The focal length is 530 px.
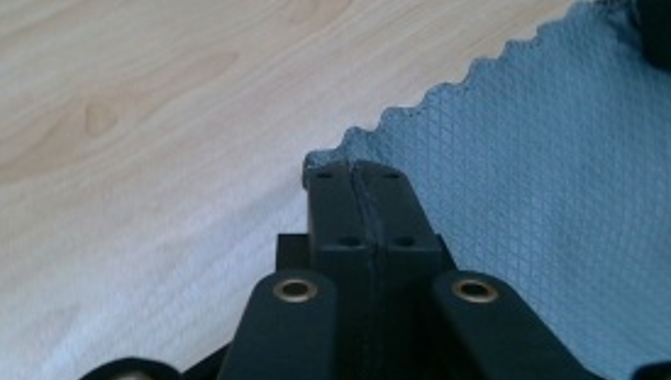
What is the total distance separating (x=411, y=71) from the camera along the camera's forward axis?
0.215 metres

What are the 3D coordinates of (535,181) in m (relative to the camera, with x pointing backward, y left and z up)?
(-0.148, -0.054, 0.002)

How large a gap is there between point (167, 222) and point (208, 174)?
22 mm

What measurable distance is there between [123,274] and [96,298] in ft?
0.033

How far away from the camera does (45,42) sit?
0.196 m

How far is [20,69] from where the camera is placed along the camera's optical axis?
18.8 centimetres

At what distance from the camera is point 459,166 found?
134 mm

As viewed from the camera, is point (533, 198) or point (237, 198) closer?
point (533, 198)

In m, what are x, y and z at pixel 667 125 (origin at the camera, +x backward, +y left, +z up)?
(-0.143, -0.086, 0.017)

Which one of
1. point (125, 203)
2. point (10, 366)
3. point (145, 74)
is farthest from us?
point (145, 74)

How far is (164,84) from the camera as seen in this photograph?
0.194 meters

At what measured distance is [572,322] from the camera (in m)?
0.155

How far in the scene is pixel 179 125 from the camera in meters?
0.185

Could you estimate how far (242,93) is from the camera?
197 millimetres

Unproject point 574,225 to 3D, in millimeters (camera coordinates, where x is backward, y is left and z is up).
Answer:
(-155, -68, -10)

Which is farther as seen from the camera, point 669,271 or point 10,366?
point 669,271

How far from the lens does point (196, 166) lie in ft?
0.583

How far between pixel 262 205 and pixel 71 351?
0.070 metres

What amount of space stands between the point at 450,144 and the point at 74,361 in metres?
0.116

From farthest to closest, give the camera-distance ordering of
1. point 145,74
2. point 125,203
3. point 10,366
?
1. point 145,74
2. point 125,203
3. point 10,366

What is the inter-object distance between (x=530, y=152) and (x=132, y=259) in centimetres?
11.9

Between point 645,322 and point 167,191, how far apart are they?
15.3cm

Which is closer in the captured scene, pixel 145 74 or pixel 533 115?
pixel 533 115
